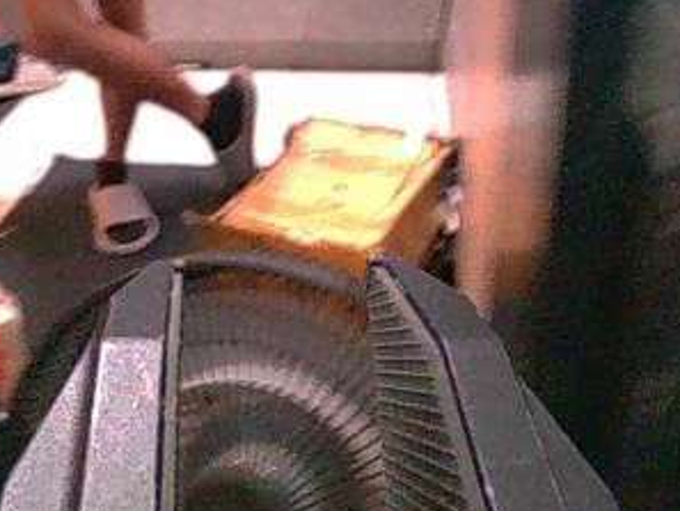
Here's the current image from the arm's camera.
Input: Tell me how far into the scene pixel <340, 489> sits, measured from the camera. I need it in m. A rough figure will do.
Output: around 0.53 m
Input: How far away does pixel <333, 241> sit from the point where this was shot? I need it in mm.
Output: around 1160 mm
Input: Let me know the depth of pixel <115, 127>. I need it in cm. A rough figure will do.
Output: around 141 cm
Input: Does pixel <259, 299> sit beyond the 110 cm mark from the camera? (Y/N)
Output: N
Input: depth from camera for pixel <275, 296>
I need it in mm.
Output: around 547 mm
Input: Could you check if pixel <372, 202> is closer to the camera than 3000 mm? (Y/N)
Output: Y
